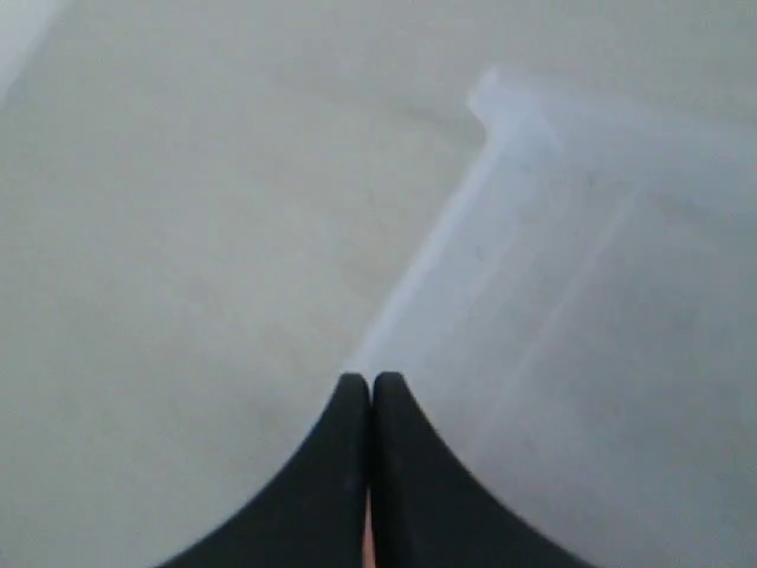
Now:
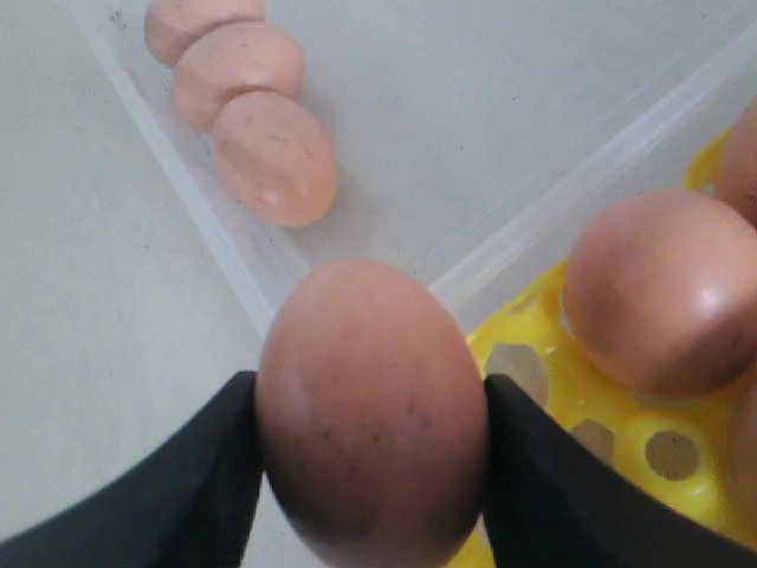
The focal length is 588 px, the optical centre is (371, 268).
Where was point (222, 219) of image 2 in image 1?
out of view
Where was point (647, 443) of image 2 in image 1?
out of view
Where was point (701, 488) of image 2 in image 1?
out of view
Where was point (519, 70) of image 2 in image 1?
out of view
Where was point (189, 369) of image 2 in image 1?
out of view
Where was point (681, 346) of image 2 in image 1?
out of view
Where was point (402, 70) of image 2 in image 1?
out of view
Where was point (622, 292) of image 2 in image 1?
out of view
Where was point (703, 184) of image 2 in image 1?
out of view
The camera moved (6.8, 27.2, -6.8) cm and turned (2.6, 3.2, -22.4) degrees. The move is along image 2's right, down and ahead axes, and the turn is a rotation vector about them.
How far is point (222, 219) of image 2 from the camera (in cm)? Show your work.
In image 1: out of view, so can't triangulate
Estimated depth ≈ 25.5 cm
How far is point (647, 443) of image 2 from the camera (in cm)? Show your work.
In image 1: out of view, so can't triangulate
Estimated depth ≈ 12.8 cm
